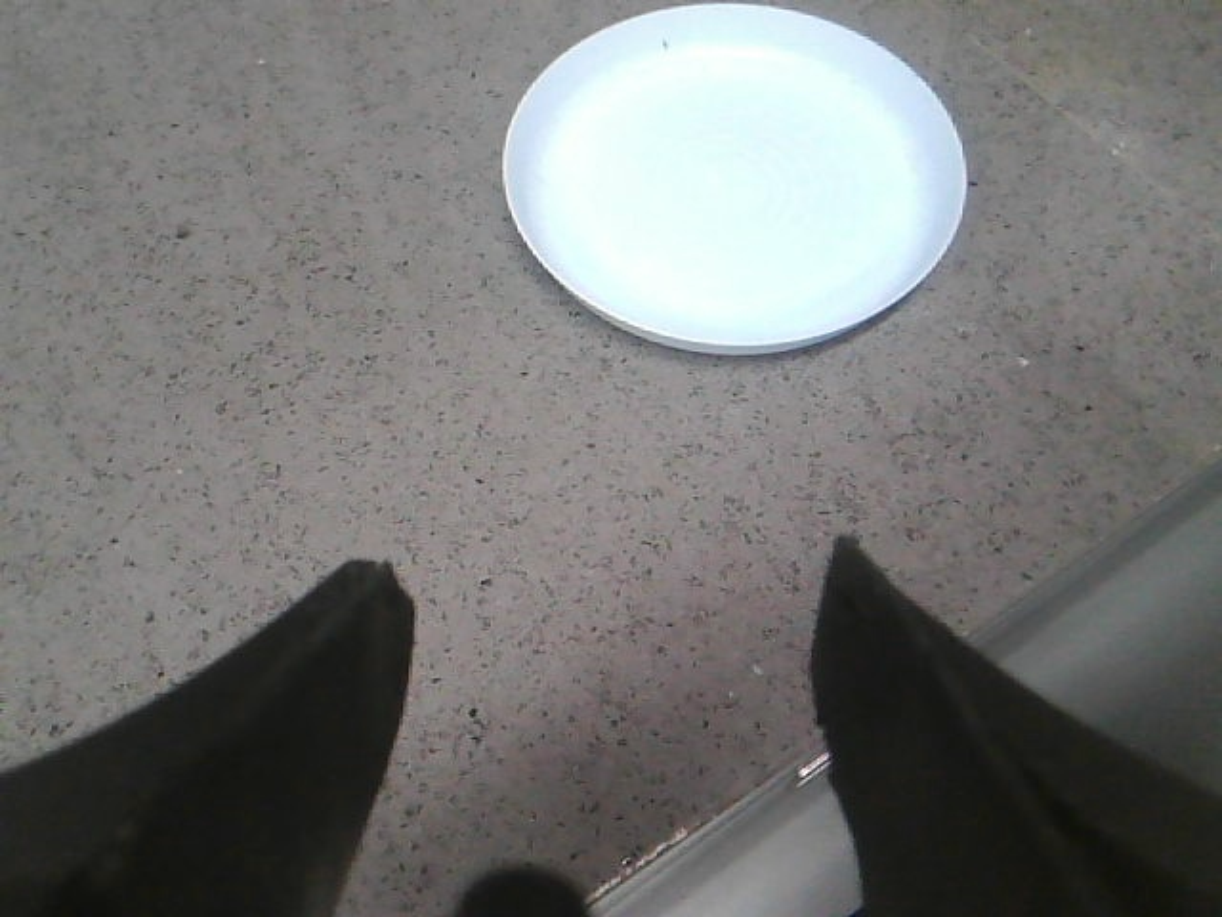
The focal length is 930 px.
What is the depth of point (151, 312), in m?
0.366
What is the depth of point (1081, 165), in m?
0.395
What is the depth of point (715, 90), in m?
0.416
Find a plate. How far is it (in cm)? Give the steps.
Location: (736, 176)
Edge pixels: (505, 178), (965, 178)
Size in the image = 965 - 505 = 460 px
Physical size ~ 18.1 cm
Distance = focal length * physical size / size in the image = 930 * 18.1 / 460 = 36.6 cm
